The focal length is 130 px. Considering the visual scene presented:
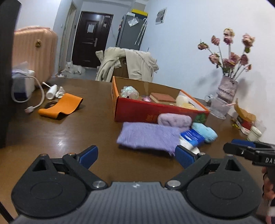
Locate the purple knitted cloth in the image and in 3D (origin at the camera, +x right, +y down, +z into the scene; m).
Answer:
[147,136], at (0.023, 0.044, 0.266)

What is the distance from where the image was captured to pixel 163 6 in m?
1.730

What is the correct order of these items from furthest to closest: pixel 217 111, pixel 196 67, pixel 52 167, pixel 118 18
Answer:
pixel 118 18 → pixel 196 67 → pixel 217 111 → pixel 52 167

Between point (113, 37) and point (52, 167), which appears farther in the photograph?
point (113, 37)

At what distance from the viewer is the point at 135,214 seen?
0.039 meters

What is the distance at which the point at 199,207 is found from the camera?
0.039 meters

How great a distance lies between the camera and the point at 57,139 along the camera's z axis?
0.742 ft

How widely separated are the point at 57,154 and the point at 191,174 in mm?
224

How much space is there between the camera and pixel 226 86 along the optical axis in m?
0.682

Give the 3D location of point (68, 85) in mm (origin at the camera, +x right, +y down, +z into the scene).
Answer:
(-293, -123, 481)

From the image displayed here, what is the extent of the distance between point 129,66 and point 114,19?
12.715ft

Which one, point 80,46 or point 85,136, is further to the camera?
point 80,46

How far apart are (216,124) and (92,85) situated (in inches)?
23.51

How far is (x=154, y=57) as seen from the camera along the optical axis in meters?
2.059

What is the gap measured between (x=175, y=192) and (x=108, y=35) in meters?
4.864

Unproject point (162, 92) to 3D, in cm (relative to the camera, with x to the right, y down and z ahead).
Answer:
(11.6, -10.2, 57.7)

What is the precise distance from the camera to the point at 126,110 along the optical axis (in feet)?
1.055

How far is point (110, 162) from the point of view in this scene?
0.723ft
